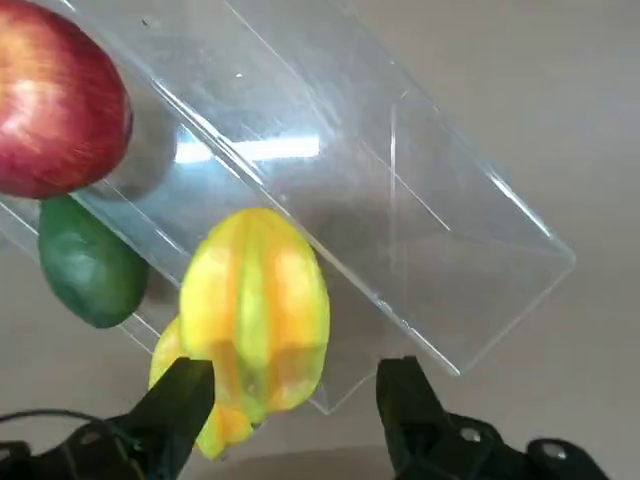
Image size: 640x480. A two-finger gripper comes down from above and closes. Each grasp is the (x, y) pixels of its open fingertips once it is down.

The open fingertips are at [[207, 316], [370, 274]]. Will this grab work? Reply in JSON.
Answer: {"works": false, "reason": "finger_hits_object"}

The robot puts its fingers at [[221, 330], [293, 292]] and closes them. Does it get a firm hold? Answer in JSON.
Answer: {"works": false, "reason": "too_narrow"}

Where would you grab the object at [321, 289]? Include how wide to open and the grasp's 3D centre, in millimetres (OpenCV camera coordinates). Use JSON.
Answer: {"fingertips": [[175, 345], [340, 276]], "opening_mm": 90, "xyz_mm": [-33, 33, 193]}

